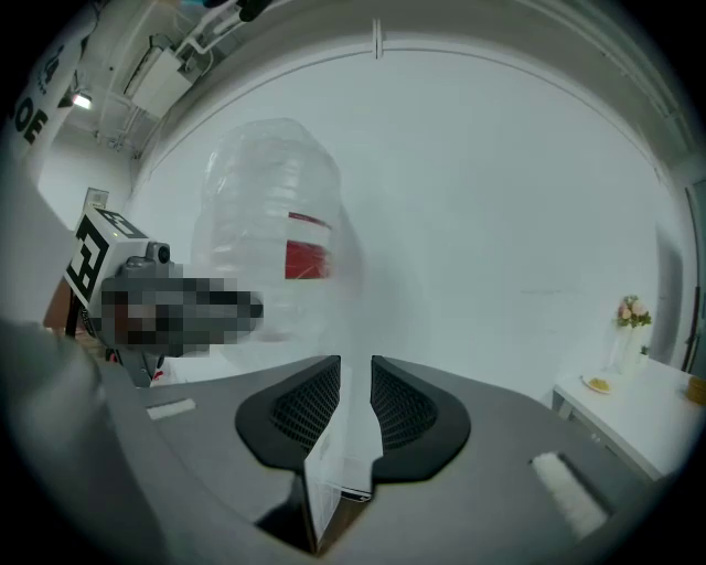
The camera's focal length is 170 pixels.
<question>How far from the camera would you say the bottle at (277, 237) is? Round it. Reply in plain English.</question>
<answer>0.21 m, roughly.</answer>
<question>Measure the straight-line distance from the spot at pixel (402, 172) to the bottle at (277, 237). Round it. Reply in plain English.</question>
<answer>About 0.36 m, straight-line.</answer>
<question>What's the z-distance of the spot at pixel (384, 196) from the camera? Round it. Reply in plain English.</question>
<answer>It's roughly 0.40 m from the lens.</answer>
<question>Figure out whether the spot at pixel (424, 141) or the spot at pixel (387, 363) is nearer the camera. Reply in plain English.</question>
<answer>The spot at pixel (387, 363).</answer>
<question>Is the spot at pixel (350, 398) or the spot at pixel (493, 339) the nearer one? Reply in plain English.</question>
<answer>Going with the spot at pixel (493, 339).</answer>
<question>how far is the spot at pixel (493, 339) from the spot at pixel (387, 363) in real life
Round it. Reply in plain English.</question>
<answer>It's about 0.42 m.</answer>
